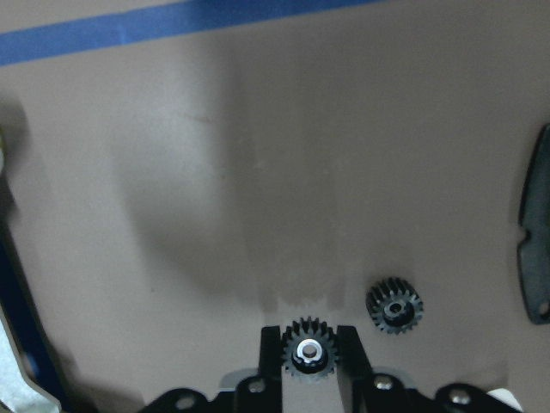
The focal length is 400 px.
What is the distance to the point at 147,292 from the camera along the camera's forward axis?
0.17m

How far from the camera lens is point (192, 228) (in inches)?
6.25

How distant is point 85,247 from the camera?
0.16 metres

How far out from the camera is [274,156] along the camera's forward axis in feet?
0.50

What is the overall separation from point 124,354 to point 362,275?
0.11m

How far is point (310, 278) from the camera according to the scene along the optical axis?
0.553ft

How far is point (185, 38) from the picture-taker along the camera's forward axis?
13.6 cm

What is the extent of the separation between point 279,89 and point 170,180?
5.3cm

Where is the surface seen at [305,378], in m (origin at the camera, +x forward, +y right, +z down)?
(0.133, 0.009, 0.057)

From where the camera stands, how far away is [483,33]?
0.463ft

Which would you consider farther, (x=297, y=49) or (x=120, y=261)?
(x=120, y=261)

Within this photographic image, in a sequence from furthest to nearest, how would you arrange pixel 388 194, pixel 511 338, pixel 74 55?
pixel 511 338 > pixel 388 194 > pixel 74 55

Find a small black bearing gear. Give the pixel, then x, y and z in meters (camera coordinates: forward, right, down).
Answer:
(309, 353), at (0.146, 0.012, 0.053)

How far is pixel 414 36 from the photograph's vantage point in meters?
0.14

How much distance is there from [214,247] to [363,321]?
2.91 inches

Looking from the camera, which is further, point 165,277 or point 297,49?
point 165,277

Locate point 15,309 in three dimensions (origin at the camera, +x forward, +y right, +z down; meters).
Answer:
(0.164, -0.108, 0.042)

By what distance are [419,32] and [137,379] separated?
184 mm
